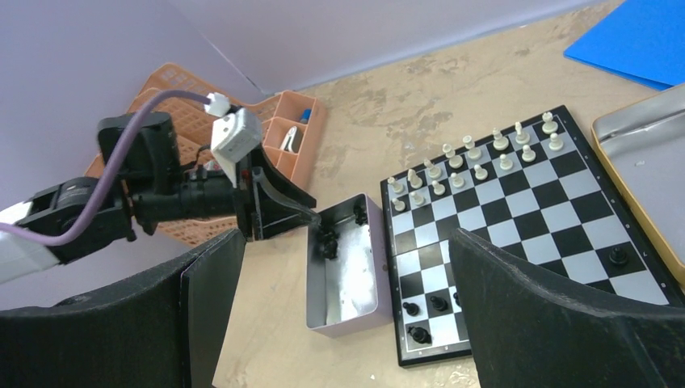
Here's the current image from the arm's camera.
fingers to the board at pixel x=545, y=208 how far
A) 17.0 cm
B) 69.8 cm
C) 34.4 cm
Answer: C) 34.4 cm
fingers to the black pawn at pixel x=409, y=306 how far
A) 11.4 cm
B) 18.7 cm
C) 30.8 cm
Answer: C) 30.8 cm
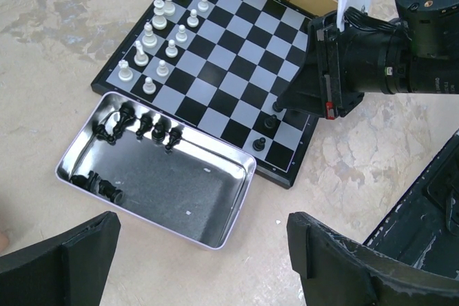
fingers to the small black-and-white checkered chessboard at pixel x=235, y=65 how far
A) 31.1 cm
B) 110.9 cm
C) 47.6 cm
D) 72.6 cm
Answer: A) 31.1 cm
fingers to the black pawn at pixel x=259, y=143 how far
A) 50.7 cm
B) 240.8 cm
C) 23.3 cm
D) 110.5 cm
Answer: C) 23.3 cm
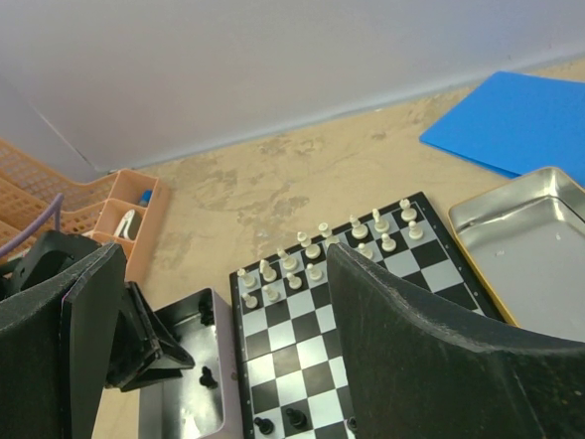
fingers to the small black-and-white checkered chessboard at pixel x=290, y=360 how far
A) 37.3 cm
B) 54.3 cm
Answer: A) 37.3 cm
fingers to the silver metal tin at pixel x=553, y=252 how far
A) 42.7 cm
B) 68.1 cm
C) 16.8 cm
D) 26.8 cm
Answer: A) 42.7 cm
